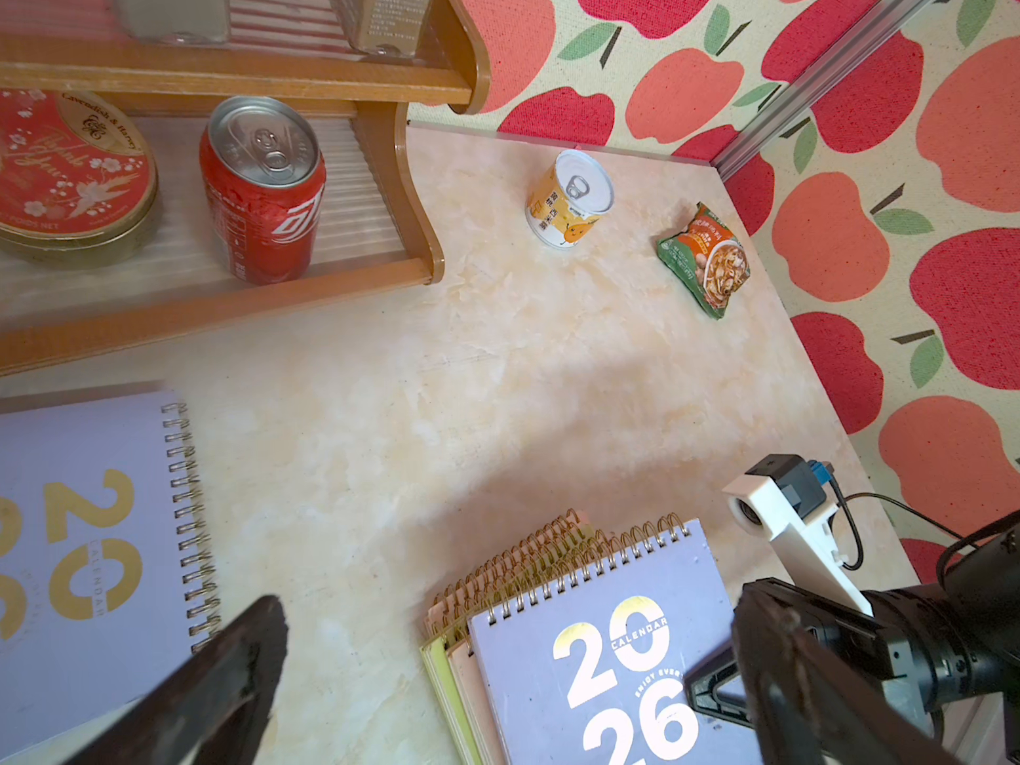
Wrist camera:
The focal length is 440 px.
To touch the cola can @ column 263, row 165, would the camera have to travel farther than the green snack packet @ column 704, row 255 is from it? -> no
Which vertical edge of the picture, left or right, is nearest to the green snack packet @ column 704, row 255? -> right
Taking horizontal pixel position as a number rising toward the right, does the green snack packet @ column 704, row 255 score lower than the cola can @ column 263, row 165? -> no
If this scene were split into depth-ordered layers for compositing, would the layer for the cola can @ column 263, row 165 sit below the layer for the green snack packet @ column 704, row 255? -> no
